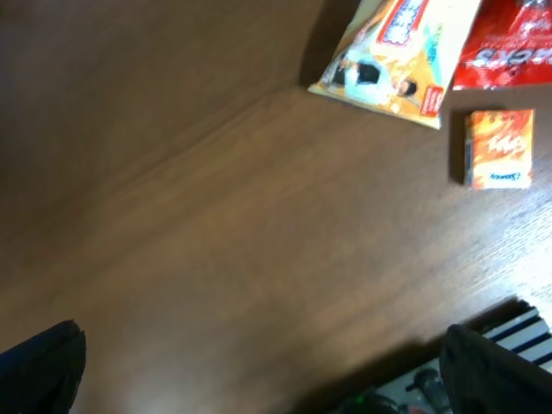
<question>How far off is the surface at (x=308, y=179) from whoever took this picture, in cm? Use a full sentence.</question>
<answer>The camera is separated from the surface at (x=308, y=179) by 41.1cm.</answer>
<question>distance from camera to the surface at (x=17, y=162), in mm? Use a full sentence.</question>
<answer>Along the camera's viewing axis, the surface at (x=17, y=162) is 449mm out.</answer>
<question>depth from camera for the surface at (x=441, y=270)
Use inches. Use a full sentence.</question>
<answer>Relative to the camera, the surface at (x=441, y=270) sits at a depth of 15.8in.</answer>
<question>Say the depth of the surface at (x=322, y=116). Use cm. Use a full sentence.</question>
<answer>Measured from the camera, the surface at (x=322, y=116) is 40.5cm away.</answer>
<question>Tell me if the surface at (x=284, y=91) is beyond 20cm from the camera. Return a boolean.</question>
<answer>True</answer>
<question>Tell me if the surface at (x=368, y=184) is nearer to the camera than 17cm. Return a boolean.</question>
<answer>False</answer>
